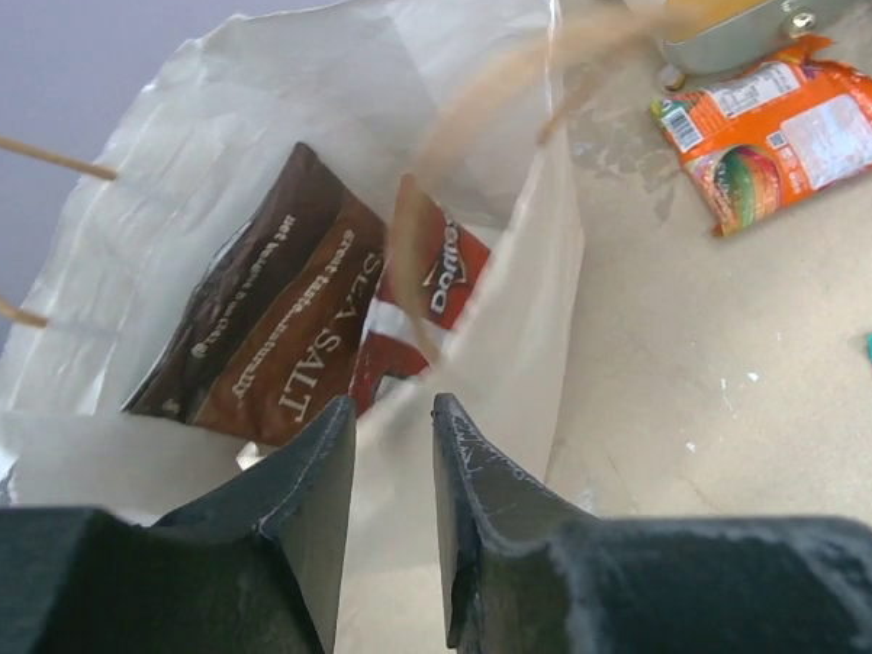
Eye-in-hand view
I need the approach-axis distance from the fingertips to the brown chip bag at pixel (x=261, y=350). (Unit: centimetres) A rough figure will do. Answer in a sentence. The fingertips would come level with the brown chip bag at pixel (x=261, y=350) after a forward move of 12 centimetres.
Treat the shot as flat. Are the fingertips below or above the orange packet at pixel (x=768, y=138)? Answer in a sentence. In the shot, the fingertips are below the orange packet at pixel (x=768, y=138).
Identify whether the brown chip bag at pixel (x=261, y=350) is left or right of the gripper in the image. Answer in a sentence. The side of the gripper that the brown chip bag at pixel (x=261, y=350) is on is the left.
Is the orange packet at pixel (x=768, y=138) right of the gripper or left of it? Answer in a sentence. The orange packet at pixel (x=768, y=138) lies to the gripper's right.
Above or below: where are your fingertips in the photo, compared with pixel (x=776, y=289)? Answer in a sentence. The fingertips appear below pixel (x=776, y=289) in the photo.
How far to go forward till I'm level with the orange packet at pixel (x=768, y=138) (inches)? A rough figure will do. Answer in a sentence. Moving straight along its axis, the tool tip reaches the level of the orange packet at pixel (x=768, y=138) after 12 inches.
